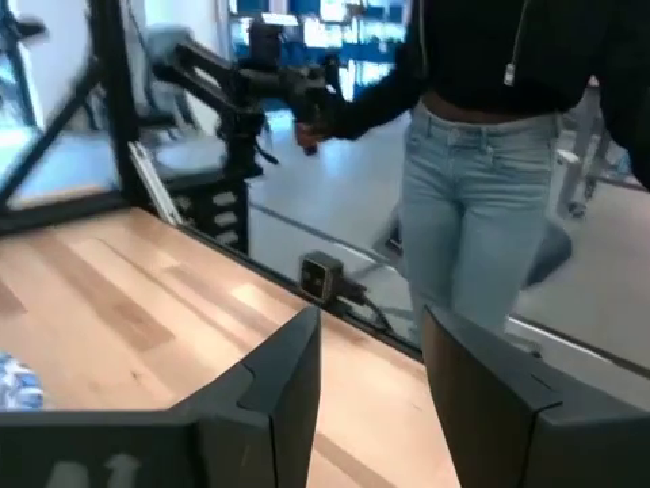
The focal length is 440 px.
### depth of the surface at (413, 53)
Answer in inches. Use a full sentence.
The surface at (413, 53) sits 30.8 in from the camera.

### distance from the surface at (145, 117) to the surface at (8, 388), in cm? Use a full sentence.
The surface at (145, 117) and the surface at (8, 388) are 281.5 cm apart.

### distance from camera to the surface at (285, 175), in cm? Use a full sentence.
From the lens, the surface at (285, 175) is about 381.8 cm away.

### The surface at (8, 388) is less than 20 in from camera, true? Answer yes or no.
Yes

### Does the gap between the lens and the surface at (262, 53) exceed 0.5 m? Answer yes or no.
Yes

